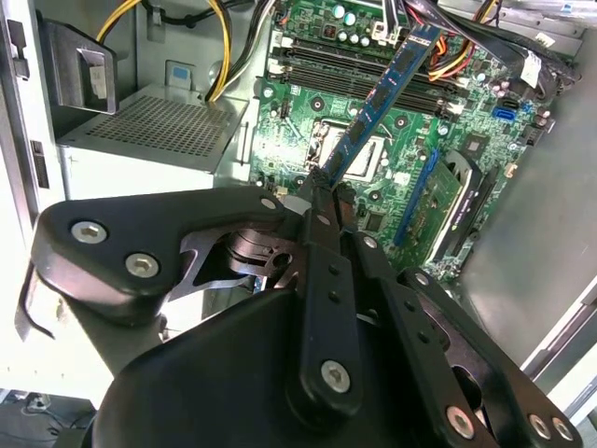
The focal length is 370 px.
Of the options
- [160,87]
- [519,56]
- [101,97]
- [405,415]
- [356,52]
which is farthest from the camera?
[160,87]

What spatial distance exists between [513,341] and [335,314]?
30.9 centimetres

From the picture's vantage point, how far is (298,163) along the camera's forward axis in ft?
1.134

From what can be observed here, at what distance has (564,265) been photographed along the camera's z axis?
27.6 centimetres

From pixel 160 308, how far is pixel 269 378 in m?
0.025

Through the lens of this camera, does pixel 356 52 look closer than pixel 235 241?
No

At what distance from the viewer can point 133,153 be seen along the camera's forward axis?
199 millimetres

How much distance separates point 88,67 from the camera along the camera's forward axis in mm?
175

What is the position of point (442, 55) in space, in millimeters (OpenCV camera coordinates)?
(108, -123, 271)

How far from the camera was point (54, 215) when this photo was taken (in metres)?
0.071

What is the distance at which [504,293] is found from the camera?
33.8cm

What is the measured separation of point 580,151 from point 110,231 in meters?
0.328

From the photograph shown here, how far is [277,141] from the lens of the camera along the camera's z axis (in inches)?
13.19

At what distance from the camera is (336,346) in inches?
2.74

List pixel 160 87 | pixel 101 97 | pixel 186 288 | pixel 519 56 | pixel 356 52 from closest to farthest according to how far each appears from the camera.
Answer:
pixel 186 288 < pixel 101 97 < pixel 519 56 < pixel 356 52 < pixel 160 87

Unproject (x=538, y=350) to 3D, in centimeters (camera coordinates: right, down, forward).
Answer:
(16.8, 8.9, 25.4)

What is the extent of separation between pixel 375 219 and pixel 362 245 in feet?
0.844

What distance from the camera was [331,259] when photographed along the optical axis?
0.323 ft

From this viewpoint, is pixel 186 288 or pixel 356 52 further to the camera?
pixel 356 52

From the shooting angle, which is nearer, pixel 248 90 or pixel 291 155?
pixel 248 90

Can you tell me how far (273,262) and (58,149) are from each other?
0.148 metres

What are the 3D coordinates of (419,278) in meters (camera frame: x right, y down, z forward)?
(0.039, 0.018, 0.118)
